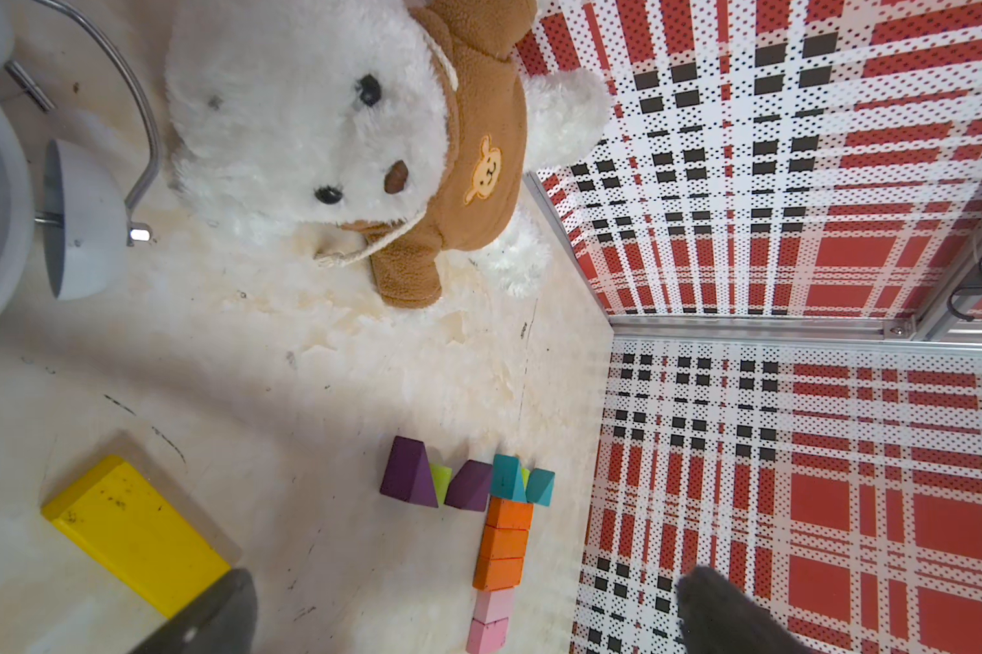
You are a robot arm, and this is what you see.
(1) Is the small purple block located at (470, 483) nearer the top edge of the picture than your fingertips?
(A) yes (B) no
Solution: (A)
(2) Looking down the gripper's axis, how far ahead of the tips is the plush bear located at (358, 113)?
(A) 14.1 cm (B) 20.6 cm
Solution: (A)
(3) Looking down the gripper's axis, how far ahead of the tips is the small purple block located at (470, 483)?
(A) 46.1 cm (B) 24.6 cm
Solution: (B)
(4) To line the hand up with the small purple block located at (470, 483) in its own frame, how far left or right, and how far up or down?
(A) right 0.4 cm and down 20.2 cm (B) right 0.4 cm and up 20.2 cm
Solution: (A)
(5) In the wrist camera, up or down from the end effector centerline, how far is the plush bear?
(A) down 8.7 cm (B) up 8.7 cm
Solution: (B)
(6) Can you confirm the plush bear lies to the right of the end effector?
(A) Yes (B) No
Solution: (B)
